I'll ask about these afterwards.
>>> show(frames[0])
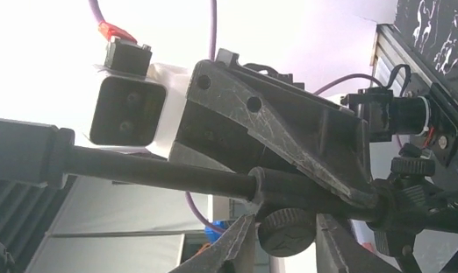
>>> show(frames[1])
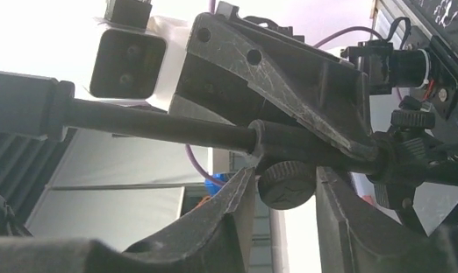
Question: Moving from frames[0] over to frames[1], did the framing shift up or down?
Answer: down

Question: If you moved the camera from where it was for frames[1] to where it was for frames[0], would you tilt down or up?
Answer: up

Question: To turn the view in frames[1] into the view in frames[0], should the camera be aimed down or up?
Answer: up

